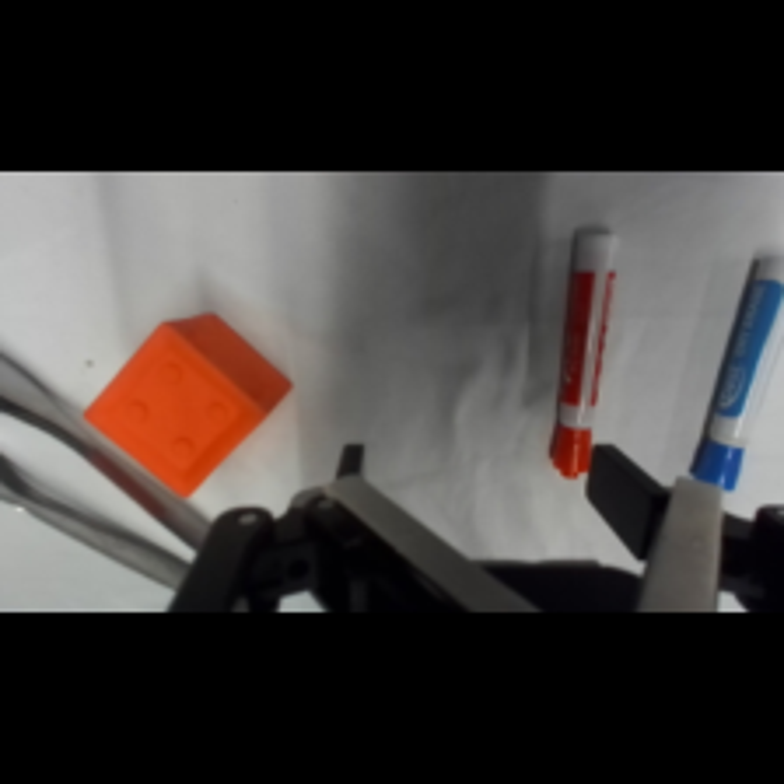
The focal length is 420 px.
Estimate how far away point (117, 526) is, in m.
0.25
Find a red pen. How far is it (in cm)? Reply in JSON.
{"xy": [593, 281], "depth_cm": 20.9}
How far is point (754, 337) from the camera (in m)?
0.22
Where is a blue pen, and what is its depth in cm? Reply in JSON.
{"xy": [754, 341], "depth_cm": 22.1}
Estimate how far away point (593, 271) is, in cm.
20.9
